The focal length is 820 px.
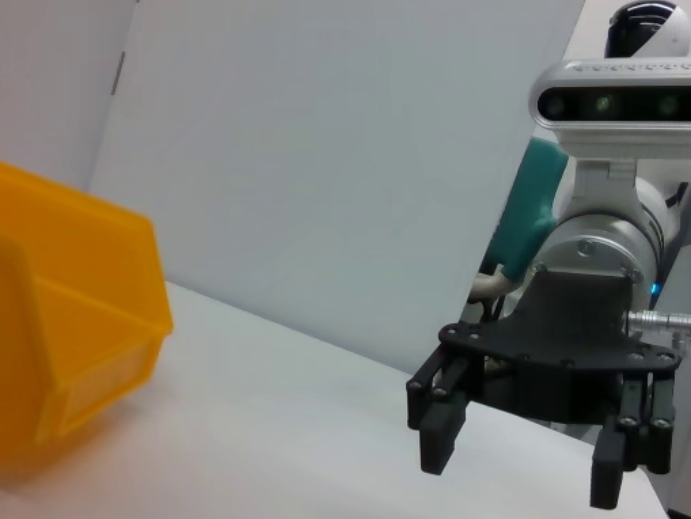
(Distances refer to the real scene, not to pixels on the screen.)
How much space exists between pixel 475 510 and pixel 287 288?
333 mm

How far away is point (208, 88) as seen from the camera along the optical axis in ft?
2.64

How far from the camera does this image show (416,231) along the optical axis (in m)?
0.80

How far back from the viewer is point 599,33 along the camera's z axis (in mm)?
2336

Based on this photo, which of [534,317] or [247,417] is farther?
[247,417]

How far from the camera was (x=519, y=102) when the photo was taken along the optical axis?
30.24 inches

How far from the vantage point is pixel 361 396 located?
2.256ft

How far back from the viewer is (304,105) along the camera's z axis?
0.79 m

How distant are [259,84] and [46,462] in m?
0.47

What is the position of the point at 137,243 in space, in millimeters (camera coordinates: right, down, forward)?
(-126, -10, 497)

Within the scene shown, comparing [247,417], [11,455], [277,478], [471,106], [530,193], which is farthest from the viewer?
[530,193]

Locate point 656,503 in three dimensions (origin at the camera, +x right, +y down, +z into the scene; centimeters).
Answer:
(25.1, 19.8, 68.5)

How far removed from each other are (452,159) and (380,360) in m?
0.21

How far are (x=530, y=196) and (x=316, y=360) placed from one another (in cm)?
109.4

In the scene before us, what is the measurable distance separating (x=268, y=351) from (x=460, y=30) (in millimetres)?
339

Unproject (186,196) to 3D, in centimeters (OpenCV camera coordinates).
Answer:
(-15.9, -6.3, 82.4)

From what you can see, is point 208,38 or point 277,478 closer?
point 277,478

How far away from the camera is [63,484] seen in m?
0.41

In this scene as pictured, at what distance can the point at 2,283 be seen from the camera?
1.235 ft

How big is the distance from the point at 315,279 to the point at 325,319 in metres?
0.04

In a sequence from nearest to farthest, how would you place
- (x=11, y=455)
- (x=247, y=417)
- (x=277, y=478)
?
(x=11, y=455)
(x=277, y=478)
(x=247, y=417)

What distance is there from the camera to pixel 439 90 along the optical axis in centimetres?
77.5

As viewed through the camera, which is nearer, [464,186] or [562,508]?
[562,508]
